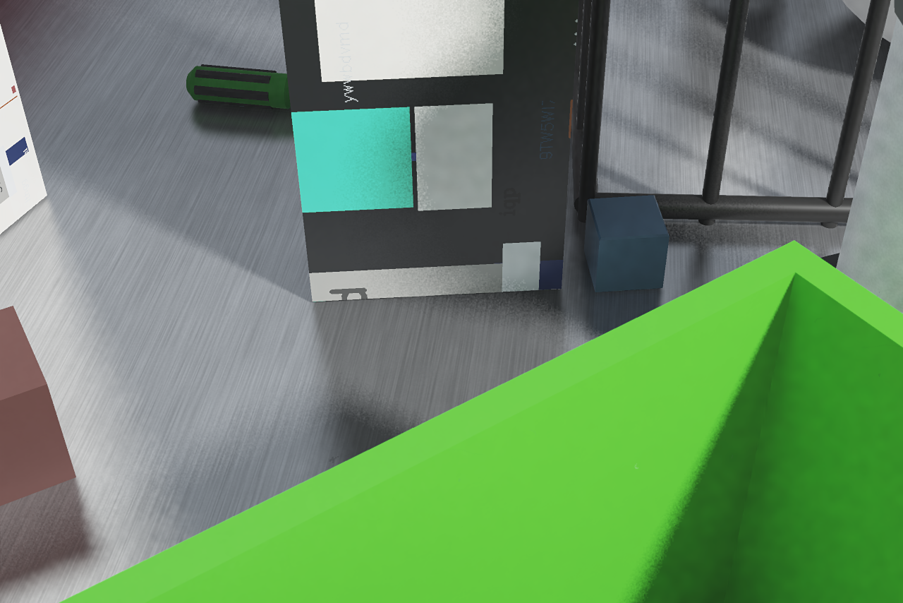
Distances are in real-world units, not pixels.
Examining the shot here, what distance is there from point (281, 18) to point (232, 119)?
0.564 feet

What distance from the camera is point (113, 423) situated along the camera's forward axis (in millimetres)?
394

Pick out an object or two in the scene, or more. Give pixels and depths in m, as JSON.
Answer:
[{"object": "block", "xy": [626, 243], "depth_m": 0.427}]

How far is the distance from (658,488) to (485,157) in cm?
16.0

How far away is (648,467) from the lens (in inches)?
10.51

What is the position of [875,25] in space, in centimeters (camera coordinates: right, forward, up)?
(14.2, 41.3, 9.3)

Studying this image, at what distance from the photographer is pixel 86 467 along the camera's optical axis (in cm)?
38.0

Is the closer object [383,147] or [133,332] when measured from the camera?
[383,147]

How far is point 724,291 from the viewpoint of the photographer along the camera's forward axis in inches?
9.96

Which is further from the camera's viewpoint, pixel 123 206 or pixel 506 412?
pixel 123 206

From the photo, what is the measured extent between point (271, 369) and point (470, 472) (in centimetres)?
19.4

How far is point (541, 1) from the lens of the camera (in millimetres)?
368

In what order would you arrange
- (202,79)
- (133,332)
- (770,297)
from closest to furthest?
(770,297), (133,332), (202,79)

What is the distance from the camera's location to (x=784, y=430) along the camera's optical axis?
28.1 cm

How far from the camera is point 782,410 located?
27.9 cm

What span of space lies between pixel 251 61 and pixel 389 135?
198 millimetres

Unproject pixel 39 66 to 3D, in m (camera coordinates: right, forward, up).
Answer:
(-0.190, 0.569, 0.108)

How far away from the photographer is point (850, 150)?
0.445m
